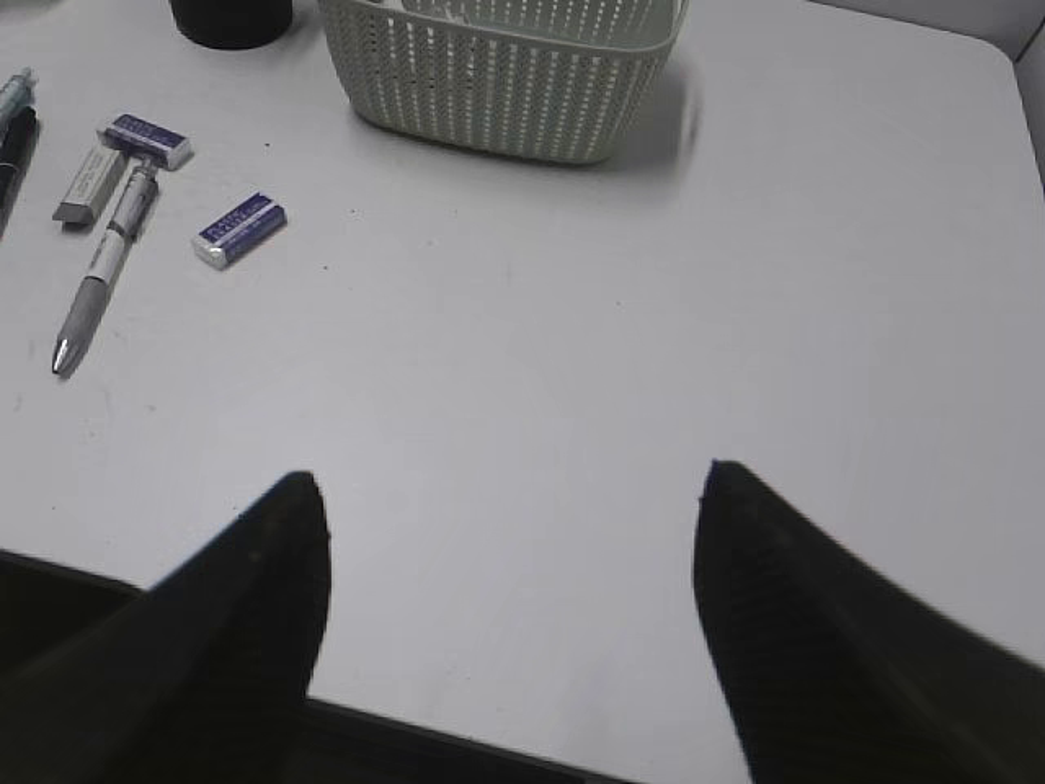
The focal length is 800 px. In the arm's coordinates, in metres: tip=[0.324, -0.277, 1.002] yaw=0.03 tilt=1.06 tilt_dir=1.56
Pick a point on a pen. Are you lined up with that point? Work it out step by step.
Pen: pixel (106, 278)
Where the gripper would land if lowered vertically: (476, 782)
Gap right in the picture ≈ -0.189 m
Gap up in the picture ≈ 0.228 m
Picture right, in the arm's axes = (cos(yaw), sin(yaw)) = (cos(0.03), sin(0.03)) = (1.000, 0.030)
Picture up, in the arm's axes = (-sin(yaw), cos(yaw)) = (-0.030, 1.000)
Move = gap right × picture right + gap up × picture up = -0.189 × (1.000, 0.030) + 0.228 × (-0.030, 1.000) = (-0.196, 0.222) m
Goal = tip + move = (0.324, -0.277) + (-0.196, 0.222) = (0.128, -0.055) m
Distance to move = √((-0.196)² + 0.222²) = 0.296 m
Lined up (within 0.02 m)? 0.296 ≥ 0.02, so no
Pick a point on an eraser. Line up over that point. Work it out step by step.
Eraser: pixel (239, 229)
Where the gripper would land if lowered vertically: (476, 782)
Gap right in the picture ≈ -0.129 m
Gap up in the picture ≈ 0.261 m
Picture right, in the arm's axes = (cos(yaw), sin(yaw)) = (cos(0.03), sin(0.03)) = (1.000, 0.030)
Picture up, in the arm's axes = (-sin(yaw), cos(yaw)) = (-0.030, 1.000)
Move = gap right × picture right + gap up × picture up = -0.129 × (1.000, 0.030) + 0.261 × (-0.030, 1.000) = (-0.137, 0.257) m
Goal = tip + move = (0.324, -0.277) + (-0.137, 0.257) = (0.187, -0.020) m
Distance to move = √((-0.137)² + 0.257²) = 0.291 m
Lined up before the move (within 0.02 m)? 0.291 ≥ 0.02, so no
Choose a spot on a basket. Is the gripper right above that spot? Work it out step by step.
Basket: pixel (498, 67)
Where the gripper would land if lowered vertically: (476, 782)
Gap right in the picture ≈ 0.007 m
Gap up in the picture ≈ 0.333 m
Picture right, in the arm's axes = (cos(yaw), sin(yaw)) = (cos(0.03), sin(0.03)) = (1.000, 0.030)
Picture up, in the arm's axes = (-sin(yaw), cos(yaw)) = (-0.030, 1.000)
Move = gap right × picture right + gap up × picture up = 0.007 × (1.000, 0.030) + 0.333 × (-0.030, 1.000) = (-0.003, 0.333) m
Goal = tip + move = (0.324, -0.277) + (-0.003, 0.333) = (0.321, 0.056) m
Distance to move = √((-0.003)² + 0.333²) = 0.333 m
Lined up (within 0.02 m)? 0.333 ≥ 0.02, so no
